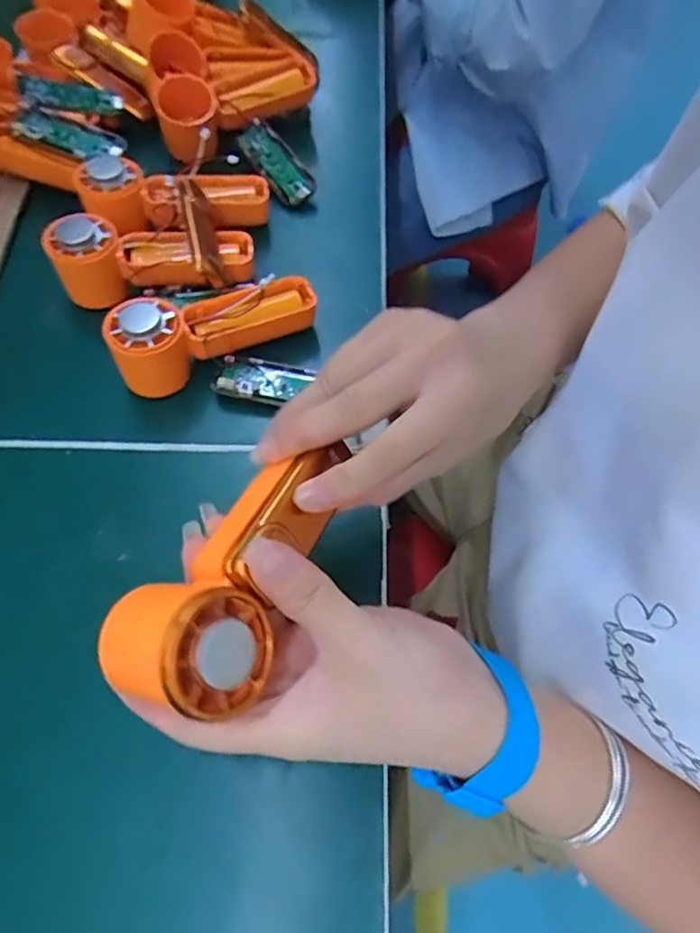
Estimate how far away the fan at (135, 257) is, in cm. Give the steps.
Edge pixels: (43, 251), (253, 275)
True size ≈ 14.4 cm
Size in the image = √((253 − 43)² + (275 − 251)²) = 211 px
Focal length ≈ 590 px
Depth = focal length × true size ÷ size in the image = 590 × 14.4 ÷ 211 = 40.3 cm
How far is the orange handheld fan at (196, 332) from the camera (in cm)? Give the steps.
Edge pixels: (118, 370), (306, 279)
True size ≈ 13.2 cm
Size in the image = √((306 − 118)² + (370 − 279)²) = 209 px
Depth = focal length × true size ÷ size in the image = 590 × 13.2 ÷ 209 = 37.3 cm
